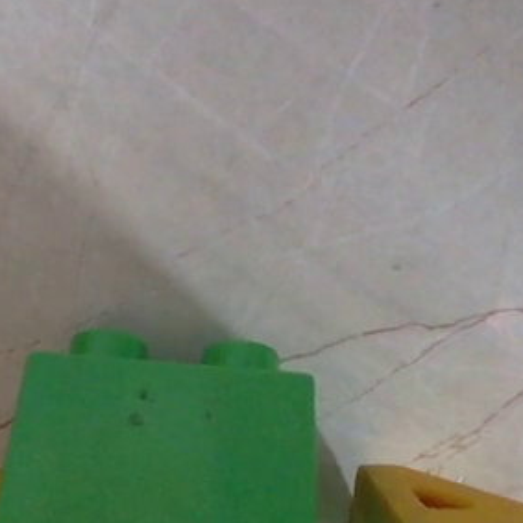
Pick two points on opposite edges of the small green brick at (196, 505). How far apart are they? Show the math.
Real span ≈ 3.2 cm
Opposite edges: (0, 492), (315, 513)
Span in pixels = sqrt((315 - 0)^2 + (513 - 492)^2) = 316 px
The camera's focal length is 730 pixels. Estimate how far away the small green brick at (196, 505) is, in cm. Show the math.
Depth = focal length * real span / span in pixels = 730 * 3.2 / 316 = 7.4 cm
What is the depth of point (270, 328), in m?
0.090
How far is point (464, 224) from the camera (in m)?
0.085
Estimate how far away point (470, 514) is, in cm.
7.5
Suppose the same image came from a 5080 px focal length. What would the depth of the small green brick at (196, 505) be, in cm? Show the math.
Depth = focal length * real span / span in pixels = 5080 * 3.2 / 316 = 51.4 cm
